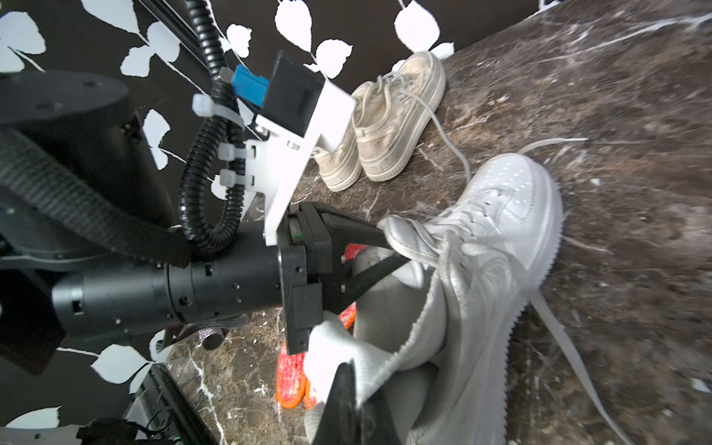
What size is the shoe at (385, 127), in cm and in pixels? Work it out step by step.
Real size ~ 23.1 cm
Edge pixels: (363, 169), (427, 51)
Size in pixels = sqrt((427 - 363)**2 + (169 - 51)**2) = 134 px
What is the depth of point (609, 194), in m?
0.23
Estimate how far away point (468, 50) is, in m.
0.46
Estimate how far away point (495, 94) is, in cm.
36.6
